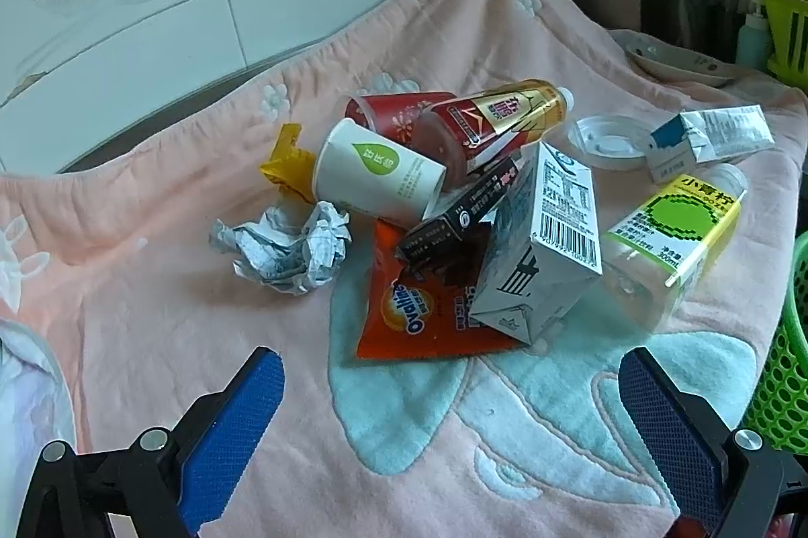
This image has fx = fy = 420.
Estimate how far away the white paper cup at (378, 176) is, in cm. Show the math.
Real size ≈ 5.5 cm
Endpoints: (362, 213), (393, 142)
Size in pixels = √((393 − 362)² + (213 − 142)²) = 77 px
Distance from the camera = focal length × real size ÷ size in pixels = 420 × 5.5 ÷ 77 = 30.0 cm
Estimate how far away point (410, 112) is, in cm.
35.6
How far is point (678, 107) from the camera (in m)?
0.433
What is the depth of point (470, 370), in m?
0.210
